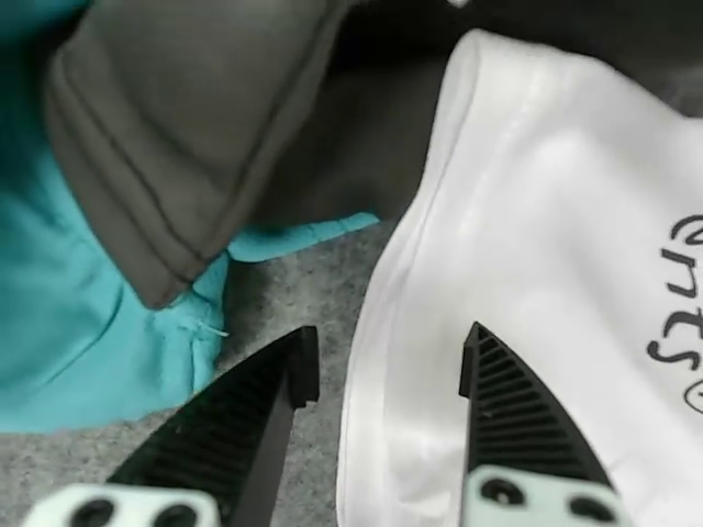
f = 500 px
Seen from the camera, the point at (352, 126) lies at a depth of 3.9 in.
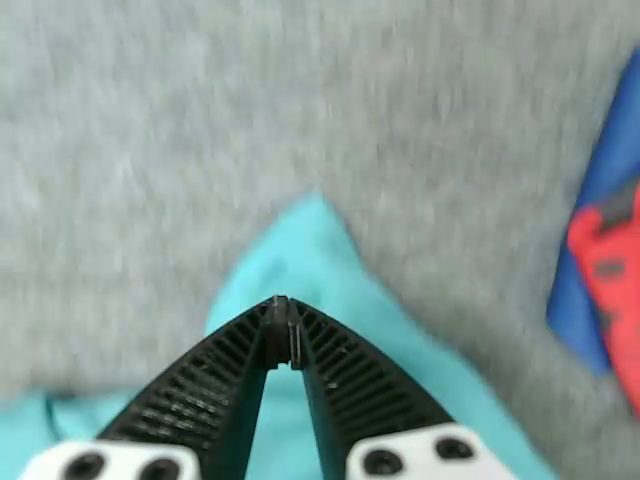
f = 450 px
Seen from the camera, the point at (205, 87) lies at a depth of 7.0 in.
